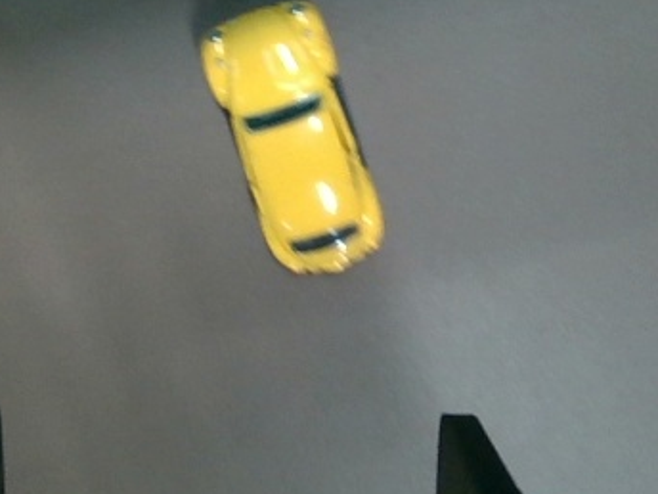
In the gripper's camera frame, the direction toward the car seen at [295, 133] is up.
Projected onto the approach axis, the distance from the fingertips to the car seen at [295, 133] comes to 3.9 inches.
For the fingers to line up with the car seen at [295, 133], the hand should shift 0.8 inches to the right.
